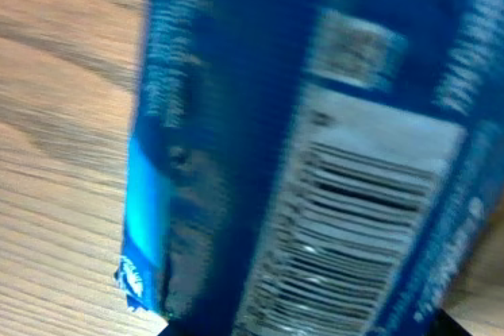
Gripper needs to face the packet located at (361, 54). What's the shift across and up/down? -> Right by 9 mm, up by 62 mm
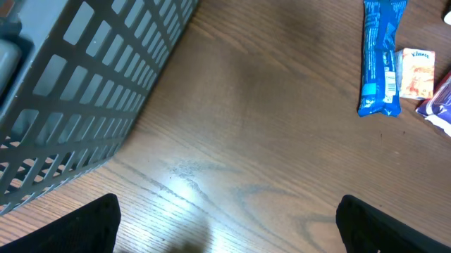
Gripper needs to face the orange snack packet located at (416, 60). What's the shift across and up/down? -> Right by 294 mm, up by 10 mm
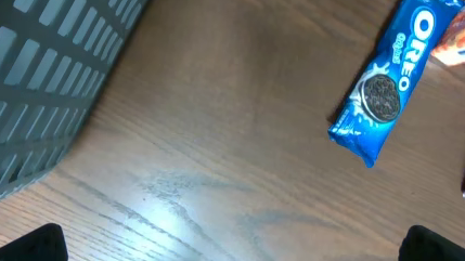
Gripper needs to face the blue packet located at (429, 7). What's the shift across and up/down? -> Right by 199 mm, up by 20 mm
